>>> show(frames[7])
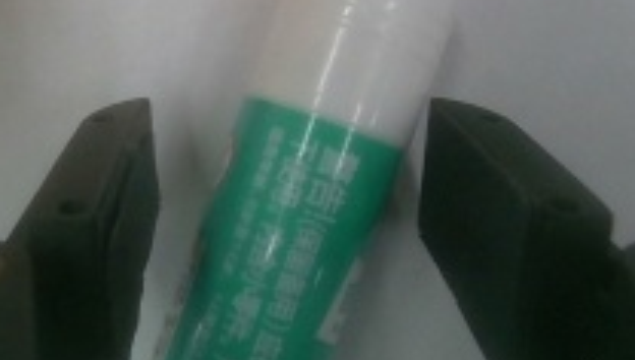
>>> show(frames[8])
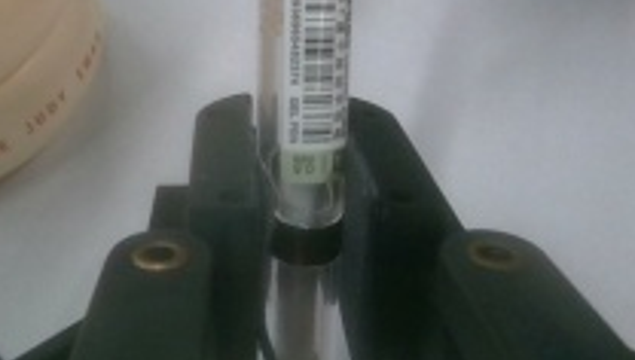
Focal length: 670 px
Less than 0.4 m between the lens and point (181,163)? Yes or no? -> yes
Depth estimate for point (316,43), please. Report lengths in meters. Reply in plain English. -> Close to 0.083 m.
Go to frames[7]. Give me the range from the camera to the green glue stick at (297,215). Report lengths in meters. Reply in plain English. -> That's 0.093 m.
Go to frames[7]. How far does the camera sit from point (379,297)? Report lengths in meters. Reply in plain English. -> Its depth is about 0.119 m.
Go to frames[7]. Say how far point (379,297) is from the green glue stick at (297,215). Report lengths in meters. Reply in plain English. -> Close to 0.033 m.
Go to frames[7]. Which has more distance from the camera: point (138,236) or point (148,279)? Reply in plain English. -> It's point (148,279).
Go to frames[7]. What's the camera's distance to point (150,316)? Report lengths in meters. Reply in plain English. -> It's about 0.112 m away.
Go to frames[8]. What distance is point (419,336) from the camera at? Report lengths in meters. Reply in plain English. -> Roughly 0.079 m.
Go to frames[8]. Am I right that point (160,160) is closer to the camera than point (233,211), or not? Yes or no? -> no
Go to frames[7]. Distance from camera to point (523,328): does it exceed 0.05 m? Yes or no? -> yes
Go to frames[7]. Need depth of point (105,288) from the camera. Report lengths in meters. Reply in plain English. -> I'd estimate 0.068 m.
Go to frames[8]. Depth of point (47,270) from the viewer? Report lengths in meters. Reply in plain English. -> Looks like 0.163 m.
